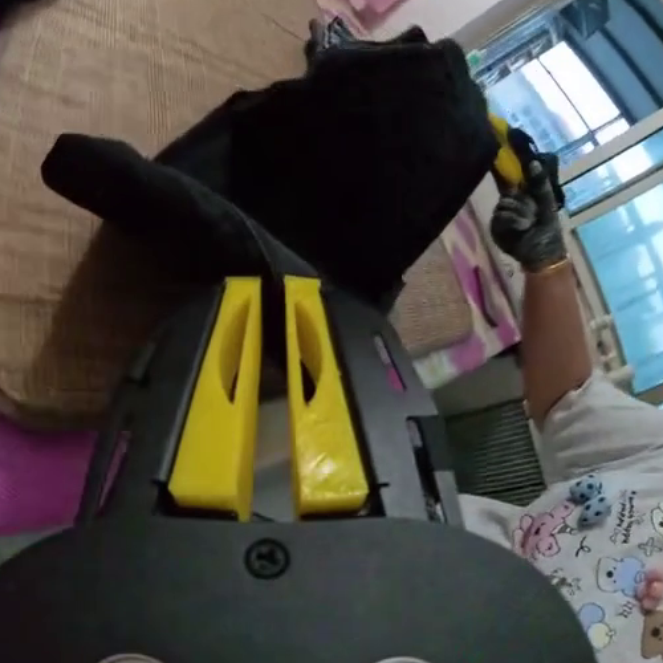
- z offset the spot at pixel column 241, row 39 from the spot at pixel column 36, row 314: 27.8 cm.
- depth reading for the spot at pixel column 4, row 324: 16.4 cm.
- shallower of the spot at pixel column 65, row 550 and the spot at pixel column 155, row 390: The spot at pixel column 65, row 550.
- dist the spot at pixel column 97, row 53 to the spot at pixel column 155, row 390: 36.2 cm.
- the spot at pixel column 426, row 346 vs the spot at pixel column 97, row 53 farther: The spot at pixel column 426, row 346.
